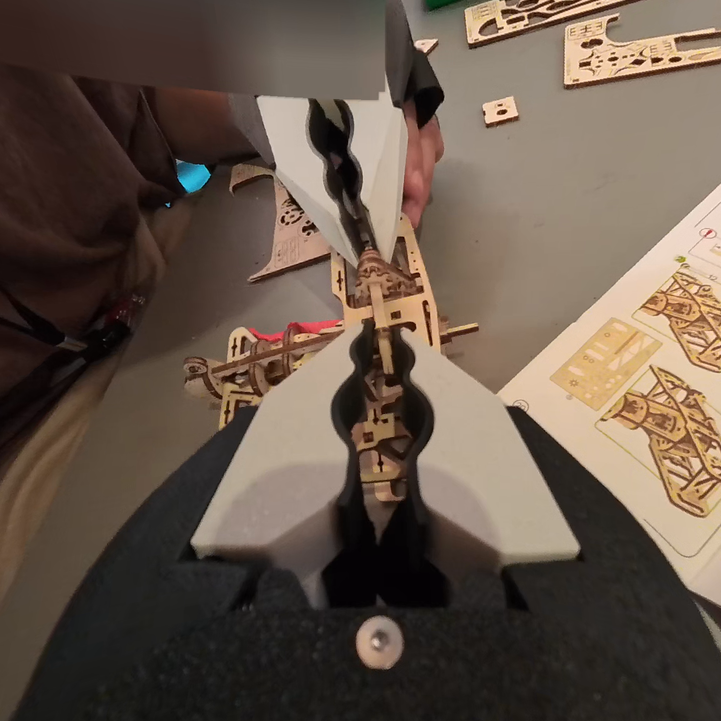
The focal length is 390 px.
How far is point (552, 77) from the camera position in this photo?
309 millimetres

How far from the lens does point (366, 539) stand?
164 millimetres

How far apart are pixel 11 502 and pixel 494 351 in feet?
1.00

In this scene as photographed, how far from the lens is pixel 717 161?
21.2 centimetres

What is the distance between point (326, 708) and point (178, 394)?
230 mm

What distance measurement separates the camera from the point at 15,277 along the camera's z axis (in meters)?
0.27

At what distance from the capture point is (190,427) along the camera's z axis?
230 millimetres

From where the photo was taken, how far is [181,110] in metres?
0.37

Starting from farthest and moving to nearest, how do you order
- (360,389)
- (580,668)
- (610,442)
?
(610,442) > (360,389) > (580,668)

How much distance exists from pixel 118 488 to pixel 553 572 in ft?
0.76

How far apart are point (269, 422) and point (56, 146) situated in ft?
1.02

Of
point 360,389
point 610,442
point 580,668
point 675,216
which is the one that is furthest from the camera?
point 675,216

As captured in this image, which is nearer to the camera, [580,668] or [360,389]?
[580,668]

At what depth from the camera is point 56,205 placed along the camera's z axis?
29.2 cm

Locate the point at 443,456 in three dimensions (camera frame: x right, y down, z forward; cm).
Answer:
(1.8, 2.0, 8.0)

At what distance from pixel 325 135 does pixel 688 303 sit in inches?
7.13

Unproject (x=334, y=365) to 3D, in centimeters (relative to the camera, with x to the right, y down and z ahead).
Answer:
(-0.7, 0.2, 11.1)

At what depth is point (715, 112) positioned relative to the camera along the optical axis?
9.16 inches

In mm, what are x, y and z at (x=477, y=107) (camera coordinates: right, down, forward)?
(97, -203, 319)

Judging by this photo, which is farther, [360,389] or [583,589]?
[360,389]

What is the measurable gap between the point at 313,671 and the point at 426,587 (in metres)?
0.12

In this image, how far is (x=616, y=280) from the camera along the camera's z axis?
0.633ft
